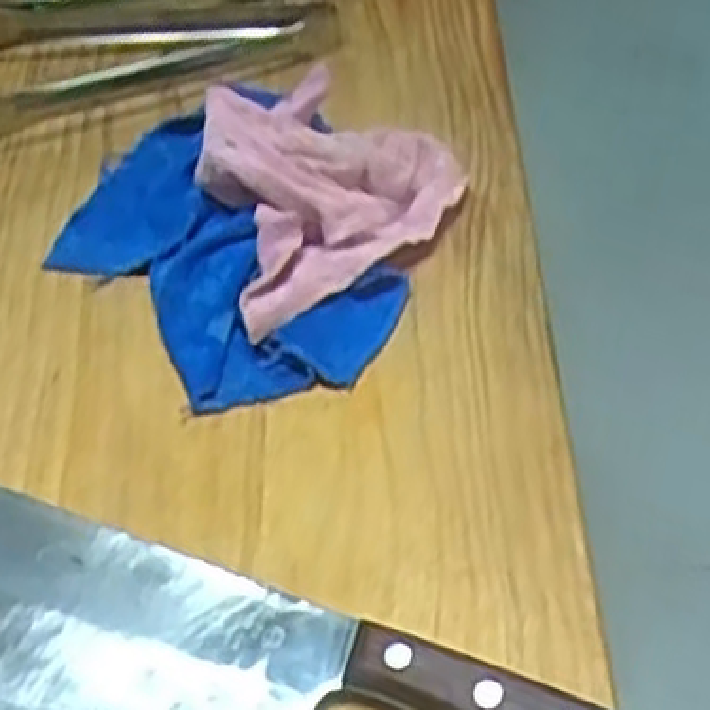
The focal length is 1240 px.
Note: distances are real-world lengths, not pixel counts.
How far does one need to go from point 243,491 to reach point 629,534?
111.0 cm

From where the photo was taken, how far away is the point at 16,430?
0.60 meters

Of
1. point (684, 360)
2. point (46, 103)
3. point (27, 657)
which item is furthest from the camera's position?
point (684, 360)

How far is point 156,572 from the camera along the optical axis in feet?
1.74

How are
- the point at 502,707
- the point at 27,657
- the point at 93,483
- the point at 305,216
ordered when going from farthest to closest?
the point at 305,216, the point at 93,483, the point at 27,657, the point at 502,707

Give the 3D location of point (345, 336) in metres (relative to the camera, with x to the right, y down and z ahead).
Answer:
(-0.004, -0.009, 0.616)

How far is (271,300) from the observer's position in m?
0.61

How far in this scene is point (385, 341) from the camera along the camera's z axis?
619 millimetres

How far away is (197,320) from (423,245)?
4.83 inches

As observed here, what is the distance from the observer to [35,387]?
0.62 meters

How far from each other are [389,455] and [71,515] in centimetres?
14.4

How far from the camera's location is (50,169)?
72.8cm

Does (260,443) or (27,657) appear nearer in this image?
(27,657)

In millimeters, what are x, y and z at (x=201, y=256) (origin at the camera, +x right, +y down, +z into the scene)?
(-78, -50, 639)

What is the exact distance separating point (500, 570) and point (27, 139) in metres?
0.40

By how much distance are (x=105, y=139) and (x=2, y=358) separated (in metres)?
0.18

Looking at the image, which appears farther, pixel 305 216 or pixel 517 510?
pixel 305 216

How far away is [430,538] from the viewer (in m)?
0.54

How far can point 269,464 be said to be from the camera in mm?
575

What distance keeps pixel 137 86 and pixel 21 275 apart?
0.532 feet

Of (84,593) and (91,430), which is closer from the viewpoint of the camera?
(84,593)

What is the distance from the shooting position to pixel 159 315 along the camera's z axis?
2.101 ft

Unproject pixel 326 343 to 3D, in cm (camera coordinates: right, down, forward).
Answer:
(-1.4, -0.5, 61.0)
